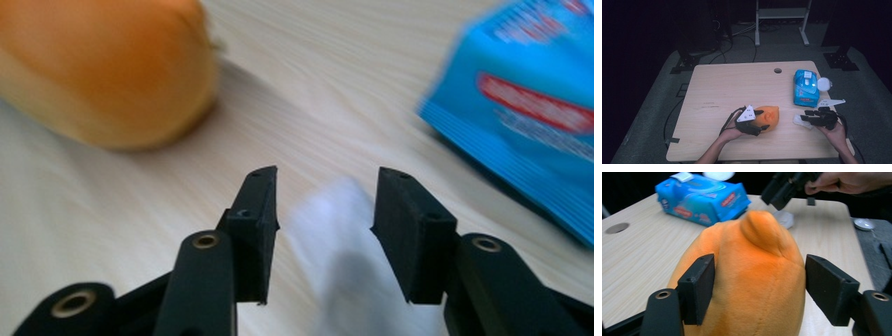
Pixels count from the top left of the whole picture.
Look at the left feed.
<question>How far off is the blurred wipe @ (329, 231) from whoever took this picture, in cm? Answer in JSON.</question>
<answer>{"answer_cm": 15.1}</answer>
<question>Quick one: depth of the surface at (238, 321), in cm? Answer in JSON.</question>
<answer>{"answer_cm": 15.0}</answer>
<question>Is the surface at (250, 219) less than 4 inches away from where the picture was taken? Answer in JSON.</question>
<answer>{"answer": true}</answer>
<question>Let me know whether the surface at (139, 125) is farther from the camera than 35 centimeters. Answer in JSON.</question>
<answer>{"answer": false}</answer>
